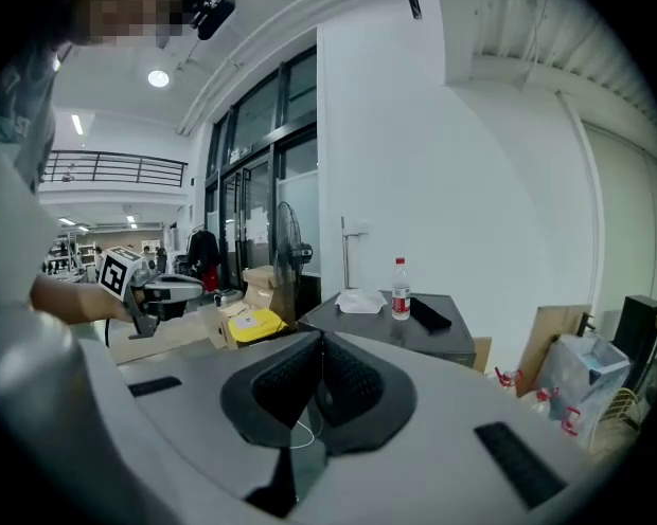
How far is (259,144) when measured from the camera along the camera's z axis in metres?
1.95

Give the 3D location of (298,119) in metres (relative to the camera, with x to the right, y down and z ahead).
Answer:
(-0.367, -1.767, 1.549)

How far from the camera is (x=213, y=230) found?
3158mm

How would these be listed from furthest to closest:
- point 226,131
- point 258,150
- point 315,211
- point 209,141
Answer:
point 209,141 > point 226,131 > point 258,150 > point 315,211

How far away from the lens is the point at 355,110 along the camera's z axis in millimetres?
1005

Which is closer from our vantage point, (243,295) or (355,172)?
(355,172)

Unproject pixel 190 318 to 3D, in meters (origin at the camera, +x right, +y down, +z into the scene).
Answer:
(-2.190, 0.906, 2.012)

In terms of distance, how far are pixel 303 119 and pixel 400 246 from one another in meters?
1.85

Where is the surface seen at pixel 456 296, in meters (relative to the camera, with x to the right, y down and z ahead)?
(0.837, 0.232, 0.888)

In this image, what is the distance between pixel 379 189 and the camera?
1.04 meters

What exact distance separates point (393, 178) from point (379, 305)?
2.855ft

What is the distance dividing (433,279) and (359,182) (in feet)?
2.84

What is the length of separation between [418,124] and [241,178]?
2.61 meters

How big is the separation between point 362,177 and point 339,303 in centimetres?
93.6

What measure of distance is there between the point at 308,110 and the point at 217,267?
3.31 metres

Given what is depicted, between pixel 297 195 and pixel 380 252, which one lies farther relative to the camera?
pixel 297 195

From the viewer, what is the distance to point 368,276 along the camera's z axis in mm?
1186

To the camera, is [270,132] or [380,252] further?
[270,132]

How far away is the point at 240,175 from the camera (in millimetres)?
2326

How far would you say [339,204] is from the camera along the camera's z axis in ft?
3.99

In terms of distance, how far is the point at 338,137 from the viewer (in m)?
1.12

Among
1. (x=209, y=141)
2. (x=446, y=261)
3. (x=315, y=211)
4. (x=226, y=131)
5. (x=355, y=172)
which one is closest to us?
(x=446, y=261)

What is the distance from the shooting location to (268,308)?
149.3 cm
